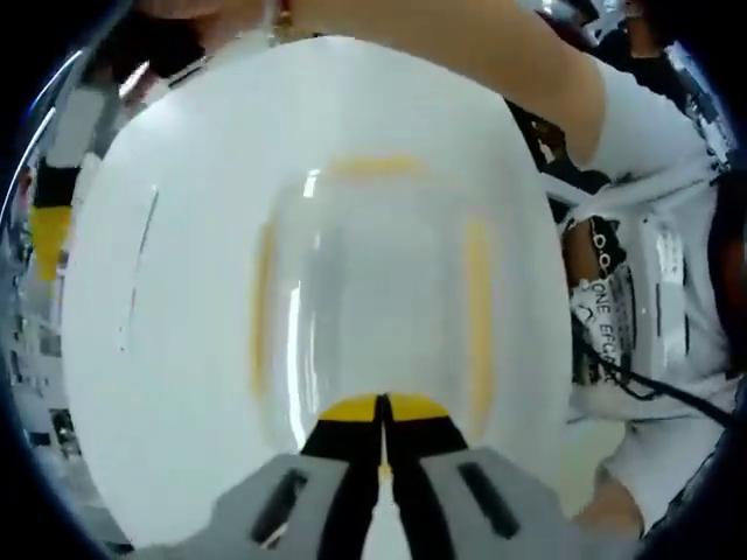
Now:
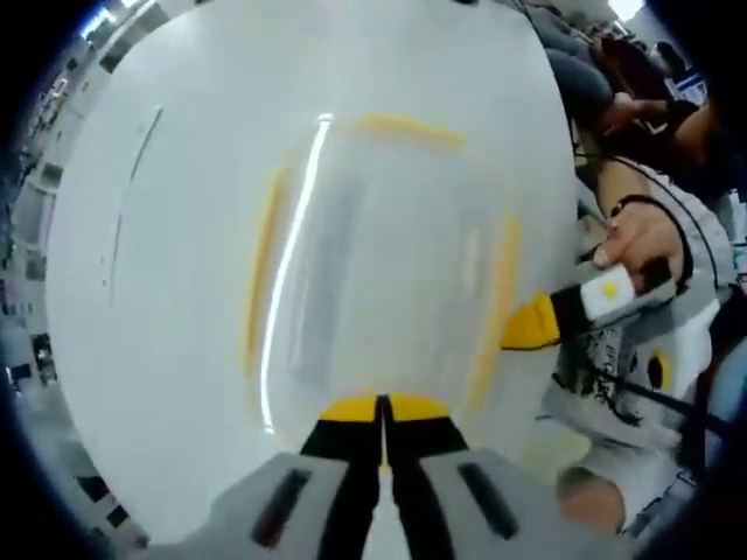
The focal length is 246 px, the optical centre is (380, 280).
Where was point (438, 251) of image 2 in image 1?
[421, 266]
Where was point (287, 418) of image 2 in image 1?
hidden
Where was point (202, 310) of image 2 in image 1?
[214, 348]
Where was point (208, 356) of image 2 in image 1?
[222, 391]
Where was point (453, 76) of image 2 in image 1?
[411, 111]
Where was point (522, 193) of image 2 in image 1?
[491, 199]
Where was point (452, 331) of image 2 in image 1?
[448, 338]
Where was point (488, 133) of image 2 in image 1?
[450, 154]
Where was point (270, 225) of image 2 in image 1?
[269, 266]
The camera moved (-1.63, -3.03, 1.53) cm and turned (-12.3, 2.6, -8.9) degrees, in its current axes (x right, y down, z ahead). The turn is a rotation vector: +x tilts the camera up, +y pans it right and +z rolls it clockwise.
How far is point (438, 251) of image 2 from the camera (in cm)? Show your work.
In image 1: (421, 266)
Lens distortion: small
Corrected for the turn = (421, 266) rotated by (12.3, -2.6, 8.9) degrees = (417, 218)
Disparity in y = 218 - 251 = -33 px
Pixels from centre = 218 - 280 = -62 px
Depth = (focal length * move down - pixels from centre * move ahead) / disparity = (246 * (-3.03) - (-62) * 1.53) / (-33) = (-745.38 - (-94.86)) / (-33) = -650.52 / (-33) = 19.7 cm
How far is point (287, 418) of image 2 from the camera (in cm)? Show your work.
In image 1: hidden, so can't triangulate
Depth ≈ 19.6 cm
